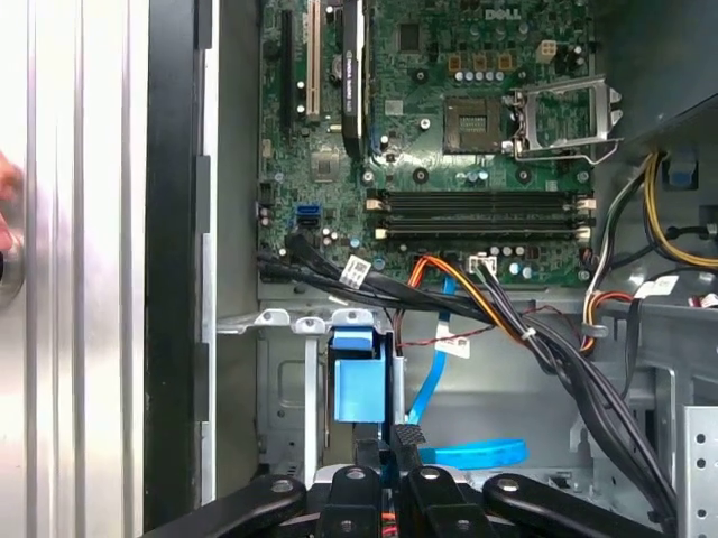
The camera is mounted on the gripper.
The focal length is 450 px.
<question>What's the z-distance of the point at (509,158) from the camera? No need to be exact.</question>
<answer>It's roughly 33 centimeters from the lens.</answer>
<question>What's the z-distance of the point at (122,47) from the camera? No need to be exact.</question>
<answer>It's roughly 36 centimeters from the lens.</answer>
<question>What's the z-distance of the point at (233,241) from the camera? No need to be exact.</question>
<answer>It's roughly 27 centimeters from the lens.</answer>
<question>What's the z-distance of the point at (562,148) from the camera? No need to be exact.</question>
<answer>It's roughly 31 centimeters from the lens.</answer>
